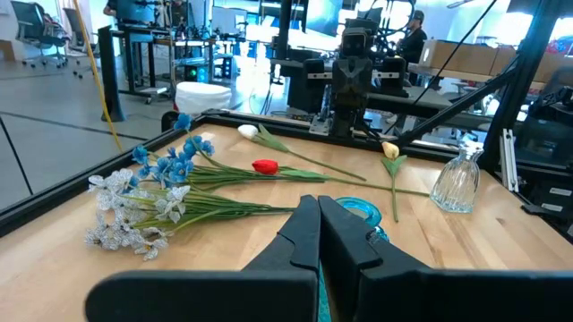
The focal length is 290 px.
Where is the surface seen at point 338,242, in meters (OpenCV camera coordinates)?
(0.013, 0.020, 0.074)

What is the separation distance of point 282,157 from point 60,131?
10.905 feet

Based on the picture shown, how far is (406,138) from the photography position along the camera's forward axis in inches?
30.16

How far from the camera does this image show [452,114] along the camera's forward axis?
72.7 centimetres

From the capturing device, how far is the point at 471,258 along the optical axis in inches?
14.98

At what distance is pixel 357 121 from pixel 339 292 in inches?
28.40

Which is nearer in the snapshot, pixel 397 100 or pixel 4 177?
pixel 397 100

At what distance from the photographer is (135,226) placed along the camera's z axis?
1.059 feet

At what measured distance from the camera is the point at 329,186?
0.527 meters

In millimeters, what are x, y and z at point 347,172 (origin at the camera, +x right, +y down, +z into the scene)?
(119, 17, 588)

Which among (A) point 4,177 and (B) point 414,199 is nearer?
(B) point 414,199

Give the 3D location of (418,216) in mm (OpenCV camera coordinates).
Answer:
(207, 85, 462)

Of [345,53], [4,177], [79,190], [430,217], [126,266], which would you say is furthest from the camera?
[4,177]

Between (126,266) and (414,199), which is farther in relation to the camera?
(414,199)

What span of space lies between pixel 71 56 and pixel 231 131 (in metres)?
6.076

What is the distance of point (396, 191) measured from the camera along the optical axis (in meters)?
0.537

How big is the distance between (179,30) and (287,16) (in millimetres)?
3632

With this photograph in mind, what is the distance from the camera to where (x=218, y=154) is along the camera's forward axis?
60.2cm

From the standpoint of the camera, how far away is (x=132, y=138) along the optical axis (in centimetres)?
301.9

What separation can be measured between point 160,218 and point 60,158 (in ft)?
8.889

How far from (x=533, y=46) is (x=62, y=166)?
9.436 ft

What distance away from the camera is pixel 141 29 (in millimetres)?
3875

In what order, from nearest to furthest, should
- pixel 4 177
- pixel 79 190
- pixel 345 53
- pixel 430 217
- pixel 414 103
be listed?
1. pixel 79 190
2. pixel 430 217
3. pixel 345 53
4. pixel 414 103
5. pixel 4 177
